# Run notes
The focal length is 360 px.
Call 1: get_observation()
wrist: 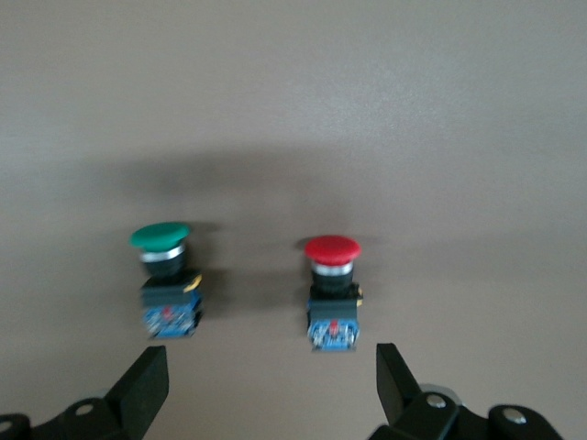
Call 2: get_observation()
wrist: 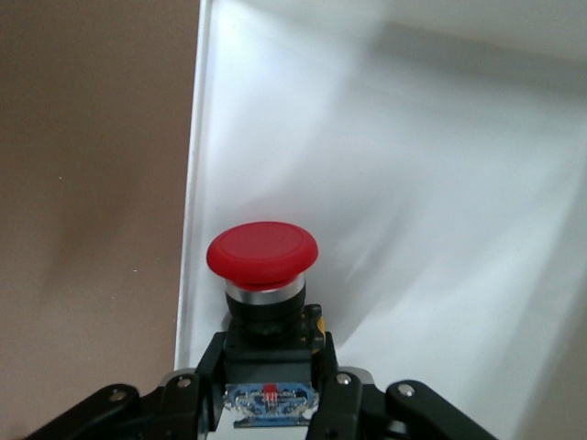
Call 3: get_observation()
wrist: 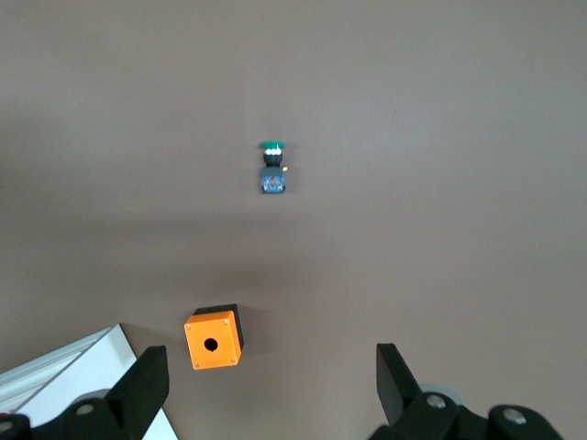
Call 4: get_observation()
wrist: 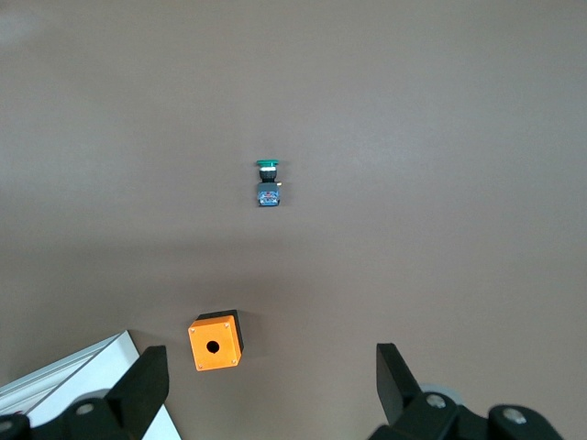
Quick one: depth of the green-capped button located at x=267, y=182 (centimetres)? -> Around 60.9 cm
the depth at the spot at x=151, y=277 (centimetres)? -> Around 65.4 cm
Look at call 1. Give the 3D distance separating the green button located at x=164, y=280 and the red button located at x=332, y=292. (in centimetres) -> Around 12.0 cm
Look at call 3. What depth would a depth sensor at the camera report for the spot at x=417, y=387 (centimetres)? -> Around 11.5 cm
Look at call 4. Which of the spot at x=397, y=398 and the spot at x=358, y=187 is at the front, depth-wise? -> The spot at x=397, y=398
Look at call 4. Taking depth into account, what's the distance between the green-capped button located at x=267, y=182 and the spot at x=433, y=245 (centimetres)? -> Around 31.3 cm
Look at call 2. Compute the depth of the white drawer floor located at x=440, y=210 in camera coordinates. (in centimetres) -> Around 14.3 cm
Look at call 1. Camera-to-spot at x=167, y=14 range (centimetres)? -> Around 23.5 cm
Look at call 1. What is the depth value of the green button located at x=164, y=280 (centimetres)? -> Around 25.3 cm
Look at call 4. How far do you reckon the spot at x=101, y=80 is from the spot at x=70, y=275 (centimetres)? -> Around 36.2 cm
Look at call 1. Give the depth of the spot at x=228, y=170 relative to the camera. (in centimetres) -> Around 25.8 cm
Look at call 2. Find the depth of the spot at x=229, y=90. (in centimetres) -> Around 12.4 cm
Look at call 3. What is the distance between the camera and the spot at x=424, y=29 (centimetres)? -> Around 52.8 cm
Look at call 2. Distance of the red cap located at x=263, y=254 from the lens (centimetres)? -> Around 12.4 cm
